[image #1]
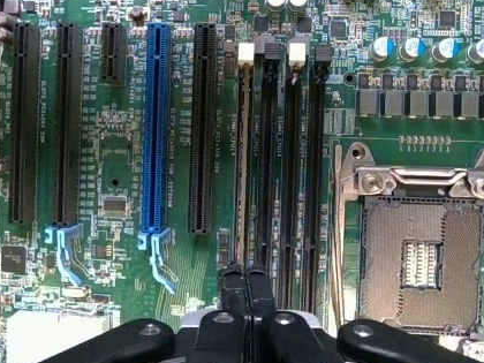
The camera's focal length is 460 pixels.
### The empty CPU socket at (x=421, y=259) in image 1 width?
Around 48 mm across.

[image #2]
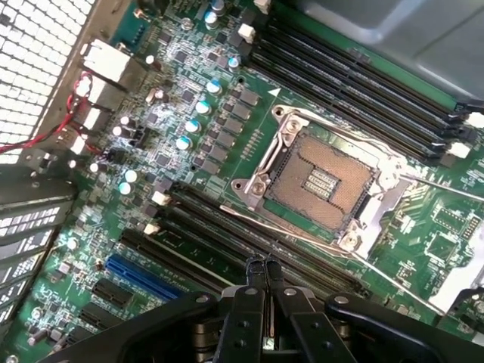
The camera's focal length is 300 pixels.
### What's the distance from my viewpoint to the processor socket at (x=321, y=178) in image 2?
Around 197 mm.

